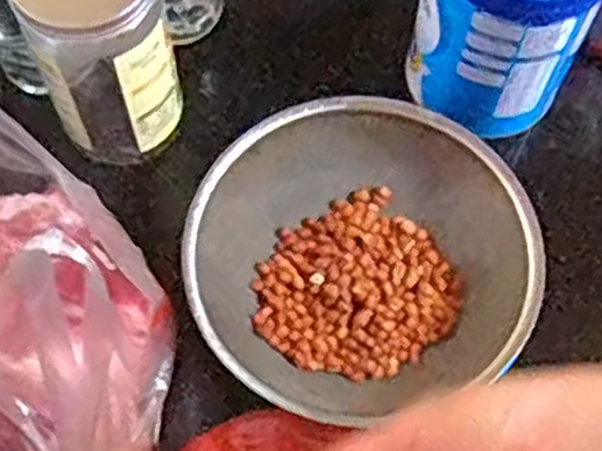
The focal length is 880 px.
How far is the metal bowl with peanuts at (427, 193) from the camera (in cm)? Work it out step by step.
Edge pixels: (180, 261), (545, 261)
Physical size ~ 26.5 cm
Size in pixels = 545 - 180 = 365 px
Distance = focal length * physical size / size in pixels = 880 * 26.5 / 365 = 63.9 cm
